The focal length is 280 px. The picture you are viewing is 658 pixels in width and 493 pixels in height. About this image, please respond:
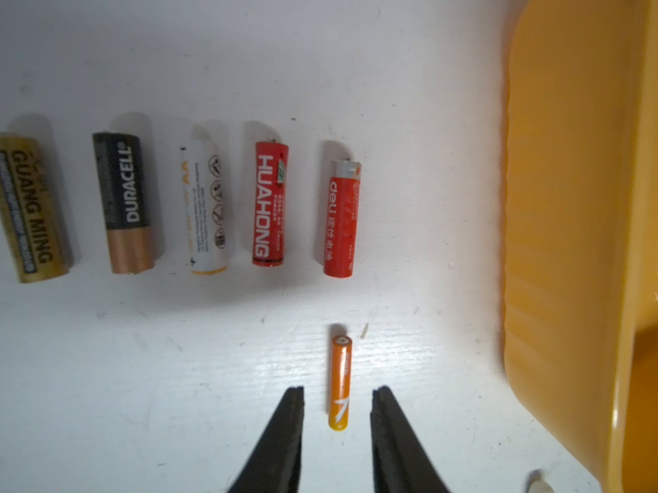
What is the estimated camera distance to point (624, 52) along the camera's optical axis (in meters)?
0.08

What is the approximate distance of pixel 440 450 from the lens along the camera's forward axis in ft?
0.53

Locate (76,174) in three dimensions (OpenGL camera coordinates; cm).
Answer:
(-9.6, 2.6, -10.9)

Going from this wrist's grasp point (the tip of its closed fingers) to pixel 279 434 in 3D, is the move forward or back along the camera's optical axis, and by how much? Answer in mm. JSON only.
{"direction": "back", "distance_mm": 23}

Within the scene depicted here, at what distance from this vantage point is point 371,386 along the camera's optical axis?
0.15 metres

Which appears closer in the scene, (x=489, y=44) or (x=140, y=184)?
(x=140, y=184)

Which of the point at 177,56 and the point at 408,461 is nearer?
the point at 408,461

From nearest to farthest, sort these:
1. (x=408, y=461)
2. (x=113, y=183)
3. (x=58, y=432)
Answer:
(x=408, y=461) < (x=113, y=183) < (x=58, y=432)

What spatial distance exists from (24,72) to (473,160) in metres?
0.18

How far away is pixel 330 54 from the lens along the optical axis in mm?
117

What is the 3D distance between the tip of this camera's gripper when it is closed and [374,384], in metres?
0.06

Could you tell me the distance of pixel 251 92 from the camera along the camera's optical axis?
11.4 centimetres

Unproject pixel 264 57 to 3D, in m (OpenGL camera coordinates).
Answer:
(-0.026, 0.073, -0.113)

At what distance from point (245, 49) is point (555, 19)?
122 mm

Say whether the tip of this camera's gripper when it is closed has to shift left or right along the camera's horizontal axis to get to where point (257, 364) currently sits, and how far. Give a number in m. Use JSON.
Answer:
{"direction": "left", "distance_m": 0.038}

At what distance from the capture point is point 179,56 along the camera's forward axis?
0.356 feet

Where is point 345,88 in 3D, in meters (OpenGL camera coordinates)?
(0.007, 0.065, -0.120)

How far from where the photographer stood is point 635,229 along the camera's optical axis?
3.16 inches

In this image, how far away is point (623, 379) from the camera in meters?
0.09

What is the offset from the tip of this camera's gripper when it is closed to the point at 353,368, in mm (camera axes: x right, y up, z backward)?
(9, -10, -48)

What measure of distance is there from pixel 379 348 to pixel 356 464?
64 millimetres

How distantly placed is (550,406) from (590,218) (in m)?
0.08

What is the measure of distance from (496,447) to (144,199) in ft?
0.76

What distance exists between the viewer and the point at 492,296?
15.1 centimetres

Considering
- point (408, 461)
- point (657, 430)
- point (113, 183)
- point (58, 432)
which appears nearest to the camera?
point (408, 461)

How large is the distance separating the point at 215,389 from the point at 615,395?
0.510 ft

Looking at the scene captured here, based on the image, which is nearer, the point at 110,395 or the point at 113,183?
the point at 113,183
